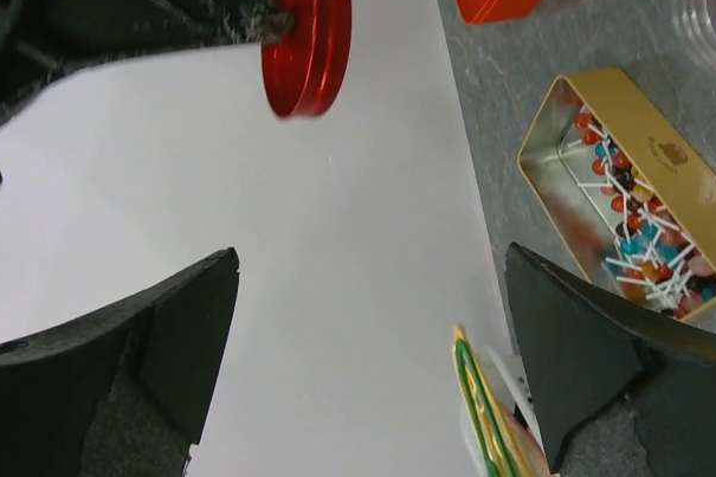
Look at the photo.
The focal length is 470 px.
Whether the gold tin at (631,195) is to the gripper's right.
yes

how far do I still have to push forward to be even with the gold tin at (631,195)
Roughly 0.153 m ahead of the tips.

